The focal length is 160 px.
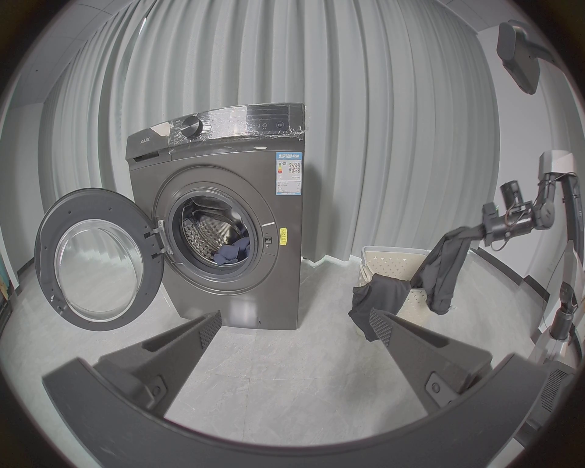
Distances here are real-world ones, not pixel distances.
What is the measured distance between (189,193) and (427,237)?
1.670 m

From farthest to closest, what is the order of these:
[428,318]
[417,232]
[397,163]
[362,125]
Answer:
[417,232] → [397,163] → [362,125] → [428,318]

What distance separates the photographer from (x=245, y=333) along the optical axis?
2.076 feet

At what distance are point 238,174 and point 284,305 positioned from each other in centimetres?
48.7

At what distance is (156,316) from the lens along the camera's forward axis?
0.626 metres

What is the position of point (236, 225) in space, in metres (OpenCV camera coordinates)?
(-0.266, -0.034, 0.730)

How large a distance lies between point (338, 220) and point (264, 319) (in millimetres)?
796

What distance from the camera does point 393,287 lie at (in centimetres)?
43.4

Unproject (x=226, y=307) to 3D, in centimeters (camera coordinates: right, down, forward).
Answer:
(-27.3, 30.9, 58.7)

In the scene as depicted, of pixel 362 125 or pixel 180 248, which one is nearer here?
pixel 180 248

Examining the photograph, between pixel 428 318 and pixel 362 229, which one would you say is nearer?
pixel 428 318

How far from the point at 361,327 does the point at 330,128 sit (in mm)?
1008

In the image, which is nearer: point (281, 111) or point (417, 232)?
point (281, 111)

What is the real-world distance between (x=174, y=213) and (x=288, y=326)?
0.627 meters

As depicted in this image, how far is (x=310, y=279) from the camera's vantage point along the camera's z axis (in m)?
1.006

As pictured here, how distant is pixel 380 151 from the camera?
86.5 cm

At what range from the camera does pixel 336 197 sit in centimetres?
105.0

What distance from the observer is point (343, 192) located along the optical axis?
1008mm

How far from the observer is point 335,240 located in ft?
3.796

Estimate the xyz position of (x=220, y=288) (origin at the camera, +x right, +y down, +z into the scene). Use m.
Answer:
(-0.272, 0.211, 0.551)

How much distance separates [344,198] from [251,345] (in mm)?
990

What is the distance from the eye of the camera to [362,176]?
0.935 metres

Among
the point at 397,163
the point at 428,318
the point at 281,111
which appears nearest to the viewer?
the point at 281,111
